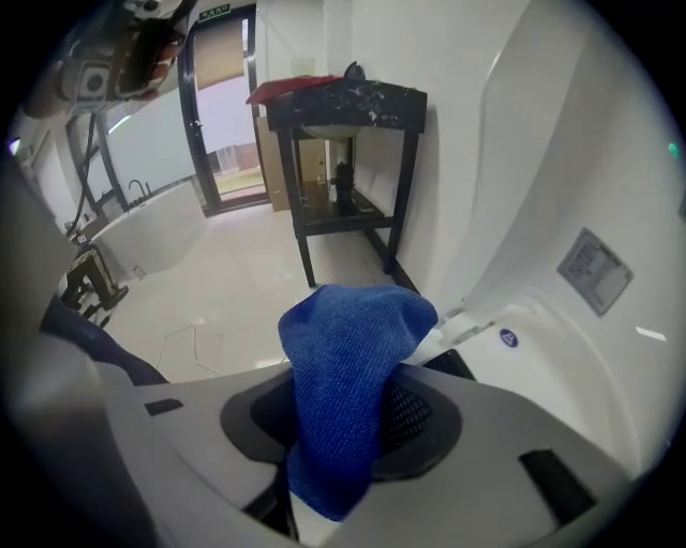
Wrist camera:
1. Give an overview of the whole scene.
A gripper holds a blue cloth in the foreground of a bright room with a pale, shiny floor. Behind it are a dark table-like stand with a red item on top and a glass door with a partly lowered blind. A white bathtub with a dark faucet is on the left, and a curved white fixture is on the right.
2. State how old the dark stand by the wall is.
Can't tell from the photo.
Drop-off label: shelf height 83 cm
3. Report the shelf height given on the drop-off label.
83 cm
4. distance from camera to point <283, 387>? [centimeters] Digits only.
6.9
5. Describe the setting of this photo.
It's an indoor room with a glossy pale tiled floor, white walls and bathroom fixtures.
